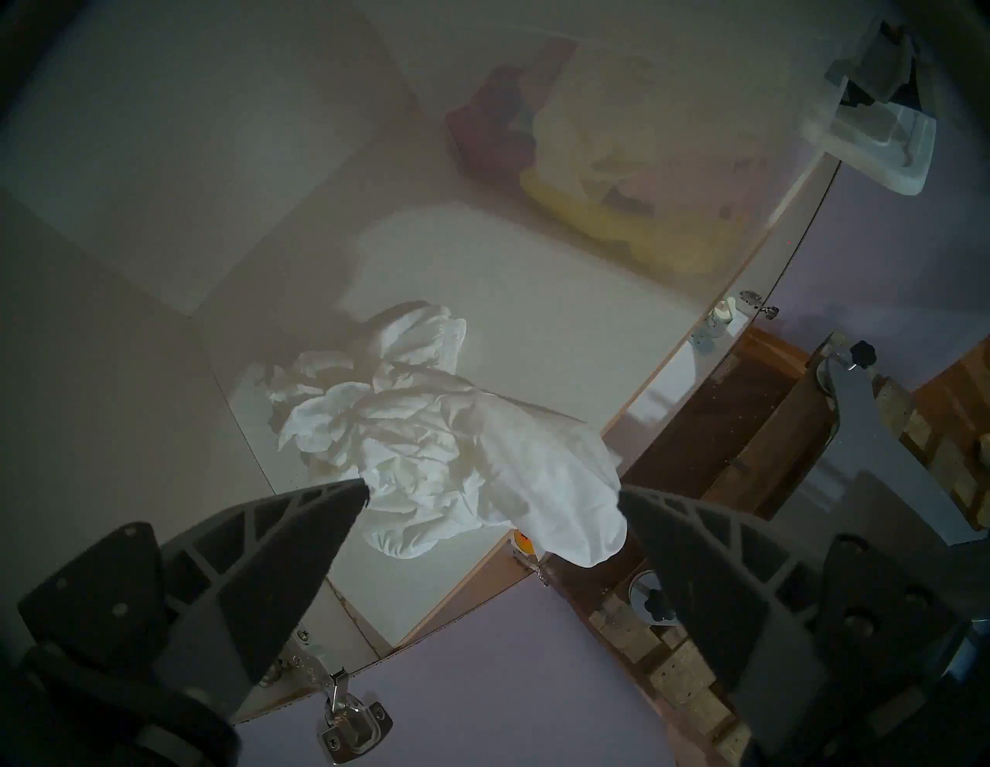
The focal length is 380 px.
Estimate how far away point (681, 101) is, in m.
0.177
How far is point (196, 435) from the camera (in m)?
0.322
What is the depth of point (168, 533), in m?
0.216
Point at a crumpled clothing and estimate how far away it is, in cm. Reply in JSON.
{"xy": [429, 444], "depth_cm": 26.0}
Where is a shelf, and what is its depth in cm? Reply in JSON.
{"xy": [536, 322], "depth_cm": 33.5}
